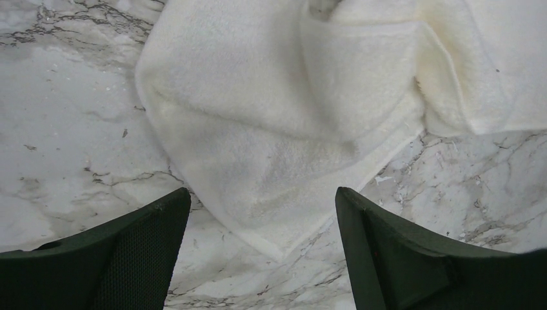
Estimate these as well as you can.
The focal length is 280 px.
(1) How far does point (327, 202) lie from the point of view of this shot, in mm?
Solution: Approximately 256 millimeters.
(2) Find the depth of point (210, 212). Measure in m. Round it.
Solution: The camera is 0.23 meters from point (210, 212).
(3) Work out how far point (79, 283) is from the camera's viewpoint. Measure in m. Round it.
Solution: The camera is 0.06 meters from point (79, 283).
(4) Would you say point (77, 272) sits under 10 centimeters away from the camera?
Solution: yes
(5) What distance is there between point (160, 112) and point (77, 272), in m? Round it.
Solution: roughly 0.14 meters
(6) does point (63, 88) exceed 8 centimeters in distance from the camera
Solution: yes
